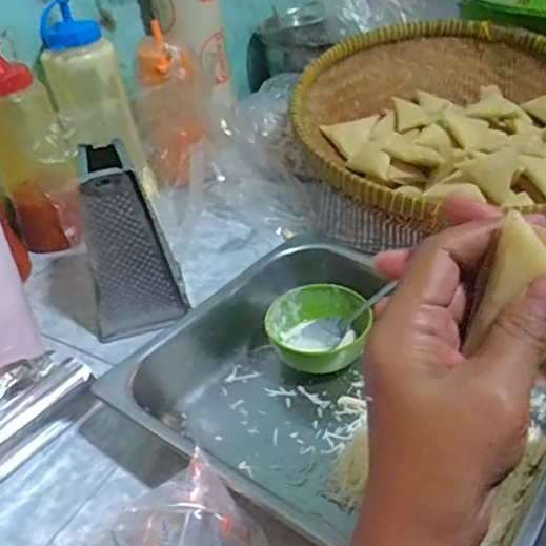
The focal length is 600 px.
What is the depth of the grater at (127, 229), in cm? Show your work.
Endpoints: (117, 141), (145, 332)
Actual span: about 18.5 cm
Span in the image = sqrt((145 - 117)^2 + (332 - 141)^2) = 193 px
Distance from the camera = focal length * actual span / span in the image = 600 * 18.5 / 193 = 57.5 cm
